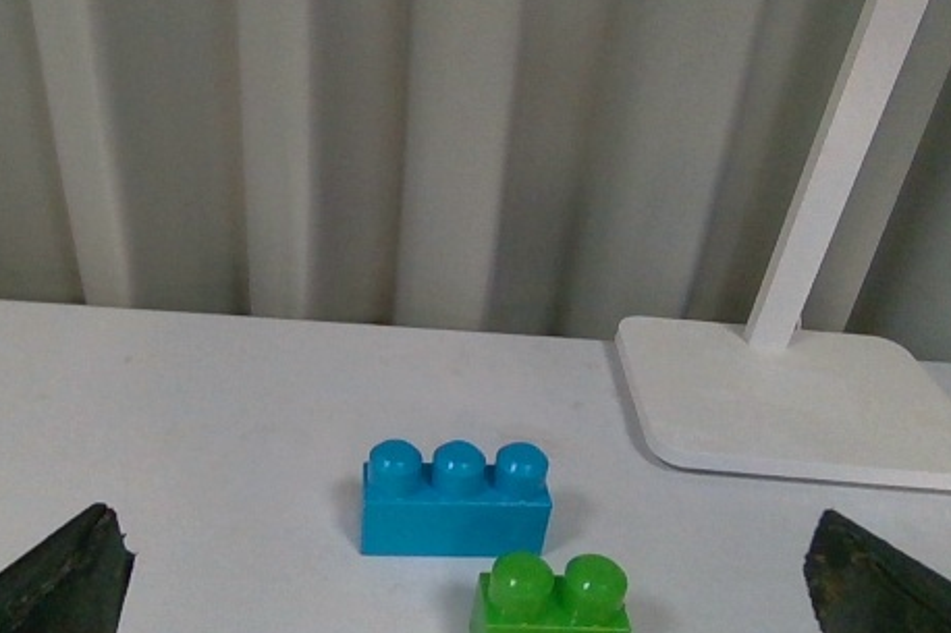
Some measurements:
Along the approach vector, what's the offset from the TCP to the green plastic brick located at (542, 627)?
17.6 cm forward.
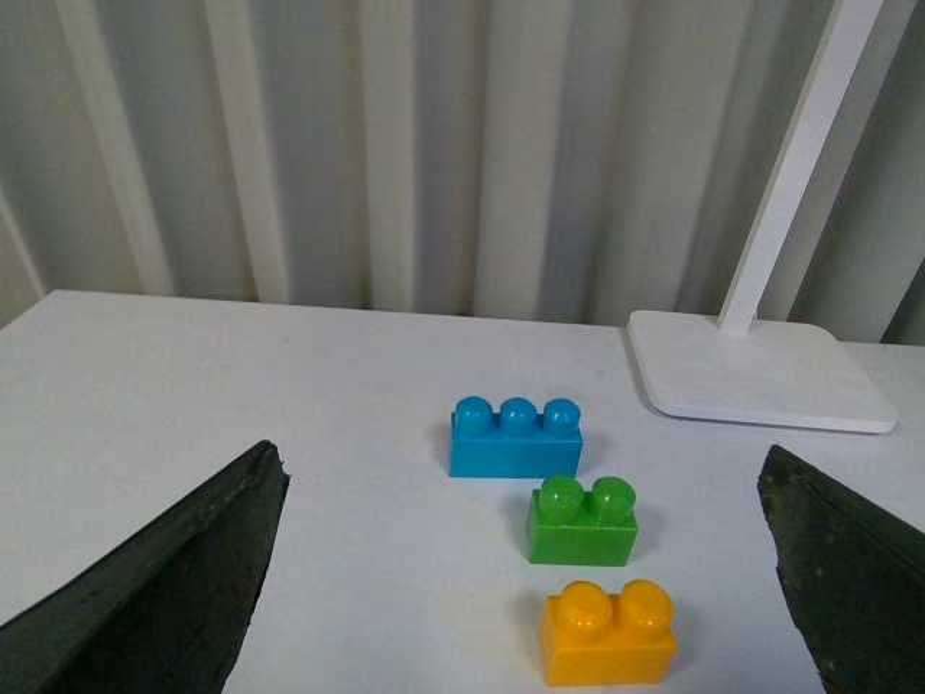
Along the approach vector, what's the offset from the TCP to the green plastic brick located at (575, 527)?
17.5 cm forward.
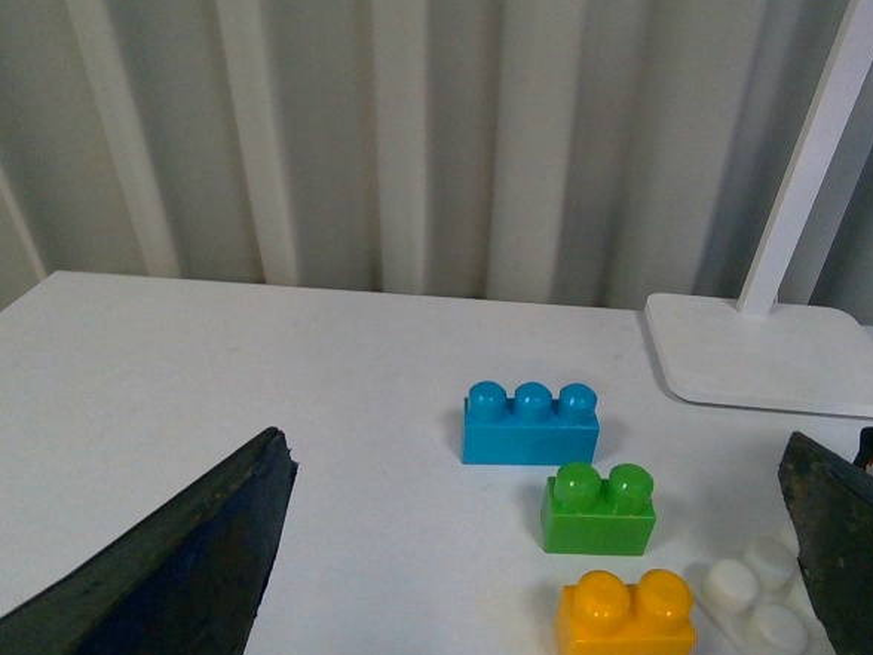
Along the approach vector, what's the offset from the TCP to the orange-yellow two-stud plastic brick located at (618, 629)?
10.0 cm forward.
